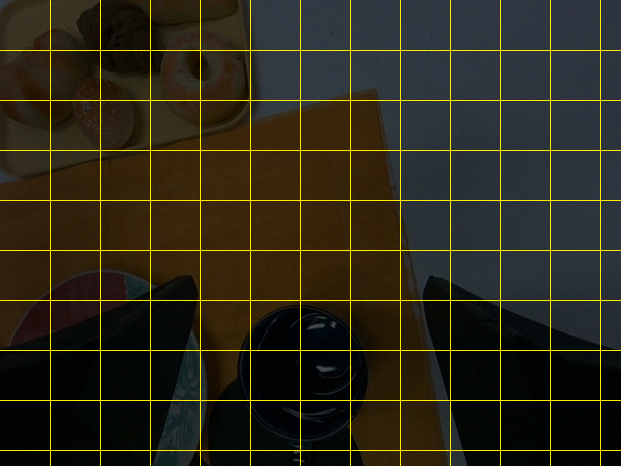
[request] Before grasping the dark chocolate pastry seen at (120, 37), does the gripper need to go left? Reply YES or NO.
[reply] YES.
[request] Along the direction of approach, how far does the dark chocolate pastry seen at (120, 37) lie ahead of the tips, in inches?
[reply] 12.1 inches.
